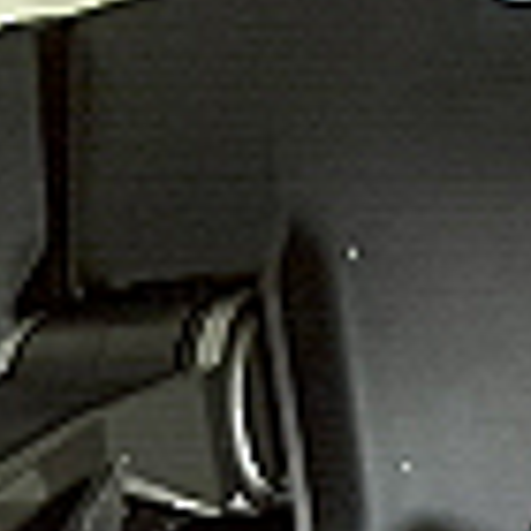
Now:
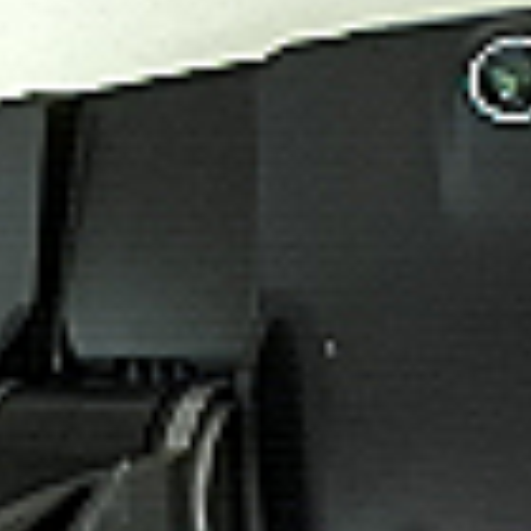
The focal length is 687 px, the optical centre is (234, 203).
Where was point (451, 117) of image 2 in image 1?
[461, 1]
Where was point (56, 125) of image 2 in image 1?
[48, 51]
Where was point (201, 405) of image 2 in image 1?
[231, 314]
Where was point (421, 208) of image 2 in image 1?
[435, 100]
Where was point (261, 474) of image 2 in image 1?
[294, 379]
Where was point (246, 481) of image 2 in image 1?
[280, 388]
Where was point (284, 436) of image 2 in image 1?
[313, 341]
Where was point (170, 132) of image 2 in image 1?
[167, 48]
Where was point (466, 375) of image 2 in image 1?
[492, 265]
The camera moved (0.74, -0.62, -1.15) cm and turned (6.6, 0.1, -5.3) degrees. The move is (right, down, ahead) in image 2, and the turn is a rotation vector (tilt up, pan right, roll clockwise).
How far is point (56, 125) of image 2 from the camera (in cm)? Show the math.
In image 1: (48, 51)
Lens distortion: small
Corrected for the turn = (48, 51) rotated by (-6.6, -0.1, 5.3) degrees = (61, 116)
Disparity in y = 116 - 125 = -9 px, too small to triangulate
Depth ≈ 58.9 cm
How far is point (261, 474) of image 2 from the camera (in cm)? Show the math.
In image 1: (294, 379)
Lens distortion: small
Corrected for the turn = (294, 379) rotated by (-6.6, -0.1, 5.3) degrees = (274, 471)
Disparity in x = 274 - 261 = 13 px
Pixels from centre = 274 - 234 = 40 px
Depth = (focal length * move right - pixels from centre * move ahead) / disparity = (687 * 0.74 - 40 * (-1.15)) / 13 = (508.38 - (-46)) / 13 = 554.38 / 13 = 42.6 cm
